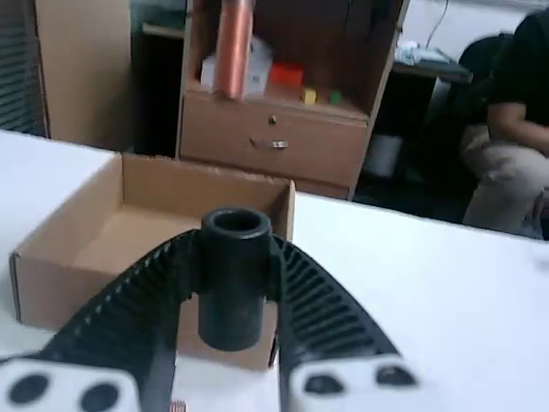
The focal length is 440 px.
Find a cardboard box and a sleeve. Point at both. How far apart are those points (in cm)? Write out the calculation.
Cardboard box: pixel (57, 278), depth ~ 23.1 cm
Sleeve: pixel (237, 278), depth ~ 12.1 cm
Difference in the image plane ~ 9.8 cm
Depth difference = 23.1 - 12.1 = 11.0 cm
Distance = sqrt(difference in the image plane**2 + depth difference**2) = sqrt(9.8**2 + 11.0**2) = 14.7 cm
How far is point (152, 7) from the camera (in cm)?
140.2
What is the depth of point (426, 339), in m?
0.28
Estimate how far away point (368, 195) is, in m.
1.71
